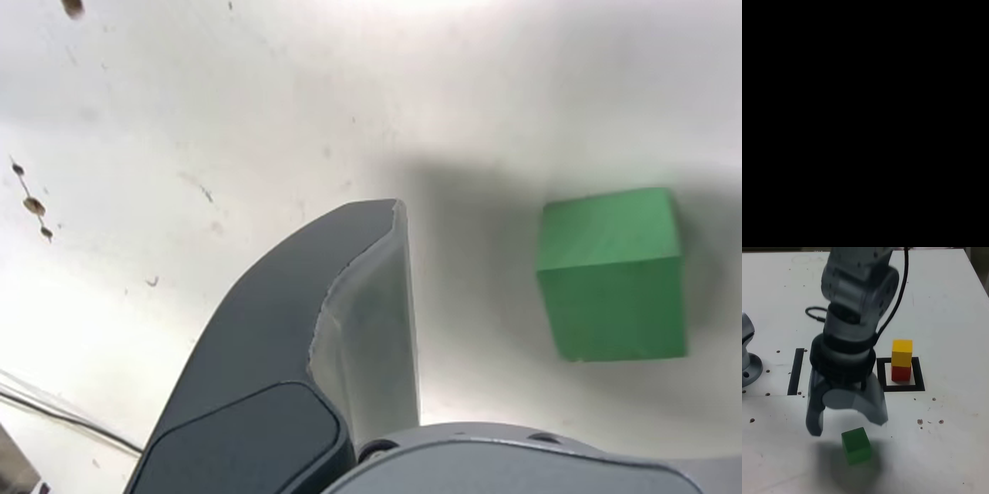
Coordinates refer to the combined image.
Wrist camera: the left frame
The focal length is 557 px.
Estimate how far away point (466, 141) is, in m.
0.189
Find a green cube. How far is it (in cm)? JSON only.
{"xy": [613, 274], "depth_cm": 16.1}
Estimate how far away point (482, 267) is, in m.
0.219
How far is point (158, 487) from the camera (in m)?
0.065
